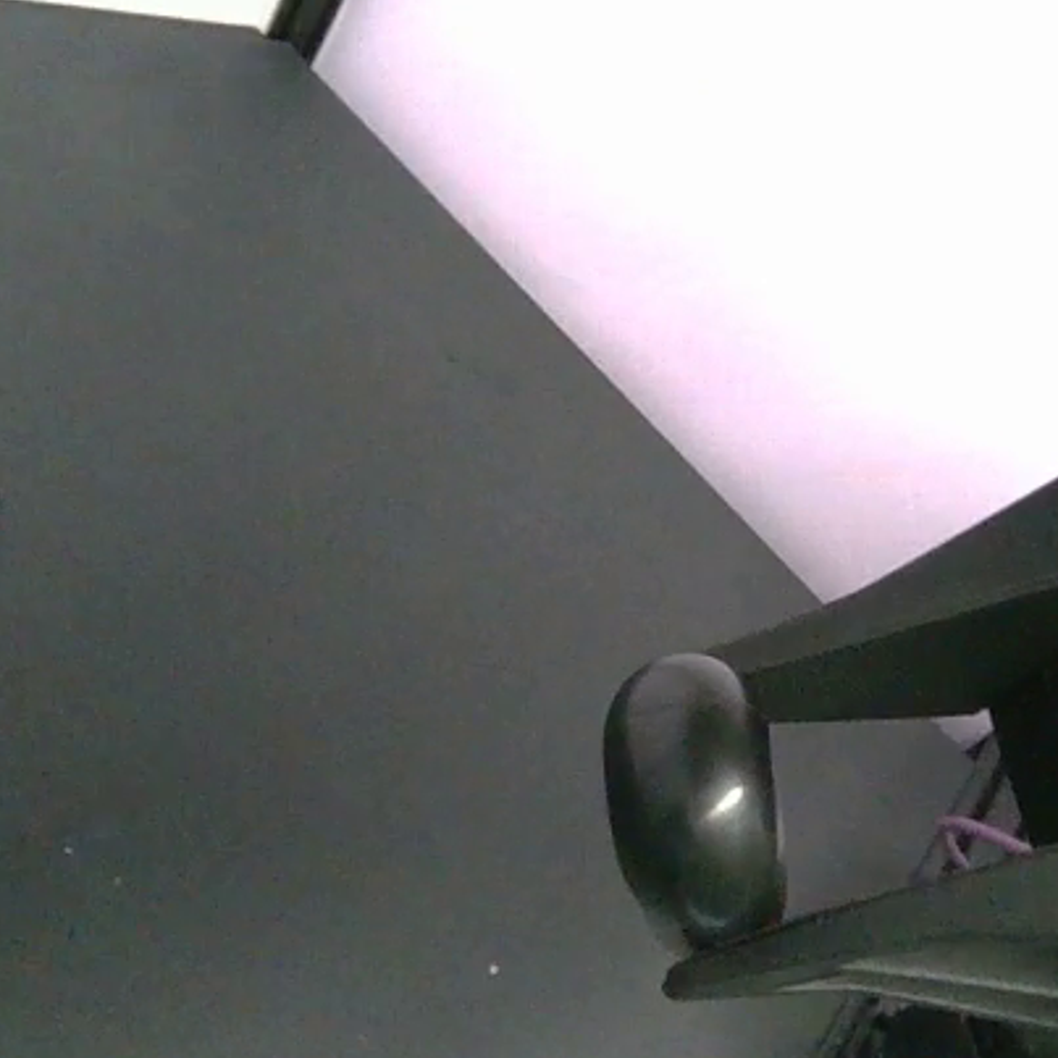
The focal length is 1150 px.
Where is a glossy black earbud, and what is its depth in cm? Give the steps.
Pixel: (689, 733)
Edge pixels: (675, 657), (708, 947)
Apparent span = √((708 - 675)² + (947 - 657)²) = 292 px
True span ≈ 4.0 cm
Distance from the camera = focal length × true span / apparent span = 1150 × 4.0 / 292 = 15.8 cm
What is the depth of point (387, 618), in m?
0.508
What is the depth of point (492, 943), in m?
0.429
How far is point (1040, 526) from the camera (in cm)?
17.1
